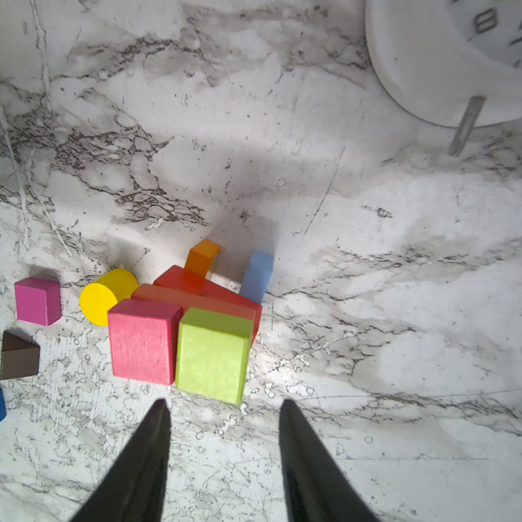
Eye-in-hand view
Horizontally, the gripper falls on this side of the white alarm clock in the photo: left
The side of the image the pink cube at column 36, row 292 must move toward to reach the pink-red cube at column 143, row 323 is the right.
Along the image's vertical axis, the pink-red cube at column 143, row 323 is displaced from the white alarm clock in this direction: down.
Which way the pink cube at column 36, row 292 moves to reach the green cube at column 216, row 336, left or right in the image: right.
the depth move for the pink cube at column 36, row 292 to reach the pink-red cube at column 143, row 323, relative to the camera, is closer
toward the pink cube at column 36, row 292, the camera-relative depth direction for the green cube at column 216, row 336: farther
